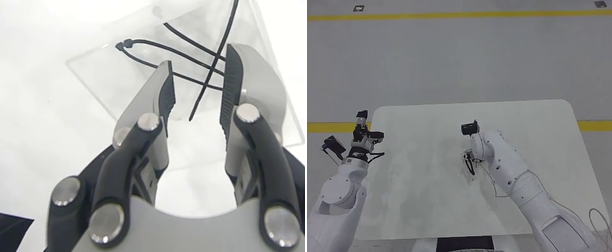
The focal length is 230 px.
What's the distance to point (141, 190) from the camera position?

8.7 centimetres

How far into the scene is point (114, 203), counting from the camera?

7.4 centimetres

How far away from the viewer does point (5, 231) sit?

102.1 centimetres

